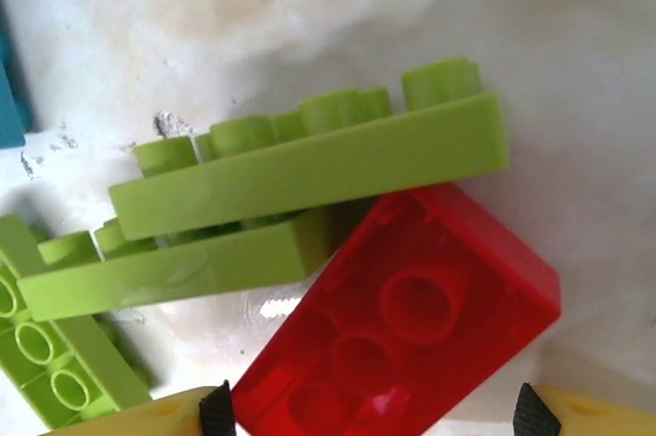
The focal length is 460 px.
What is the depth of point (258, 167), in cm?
6.9
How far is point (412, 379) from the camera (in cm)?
8.1
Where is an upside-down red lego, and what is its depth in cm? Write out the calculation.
Pixel: (395, 347)
Endpoints: (321, 274), (456, 405)
Size in pixels = √((456 − 321)² + (405 − 274)²) = 188 px
Real size ≈ 3.3 cm
Distance = focal length × real size ÷ size in pixels = 460 × 3.3 ÷ 188 = 8.1 cm
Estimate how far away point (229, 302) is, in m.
0.113
